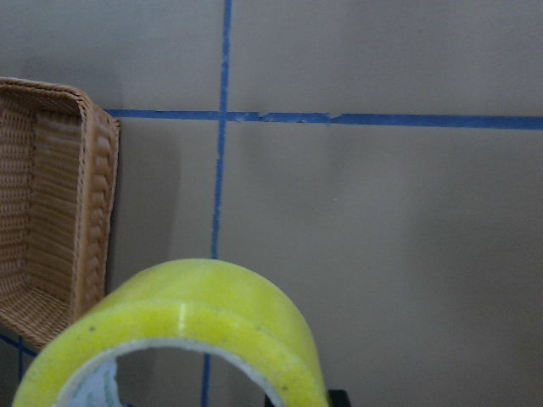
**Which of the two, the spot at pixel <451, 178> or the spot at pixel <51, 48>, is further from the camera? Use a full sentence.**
Of the spot at pixel <451, 178> and the spot at pixel <51, 48>, the camera is farther from the spot at pixel <51, 48>.

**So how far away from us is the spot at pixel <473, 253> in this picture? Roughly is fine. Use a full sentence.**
The z-distance from the camera to the spot at pixel <473, 253> is 32 cm.

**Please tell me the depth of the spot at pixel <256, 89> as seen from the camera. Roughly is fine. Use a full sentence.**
The spot at pixel <256, 89> lies at roughly 42 cm from the camera.

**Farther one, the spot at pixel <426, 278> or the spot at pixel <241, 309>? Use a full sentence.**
Ranking the spot at pixel <426, 278> and the spot at pixel <241, 309> by depth, the farther comes out as the spot at pixel <426, 278>.

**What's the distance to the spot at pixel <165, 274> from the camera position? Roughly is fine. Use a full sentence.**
The depth of the spot at pixel <165, 274> is 14 cm.

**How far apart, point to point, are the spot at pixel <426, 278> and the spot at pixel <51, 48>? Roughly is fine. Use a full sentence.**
Taking depth into account, the spot at pixel <426, 278> and the spot at pixel <51, 48> are 61 cm apart.

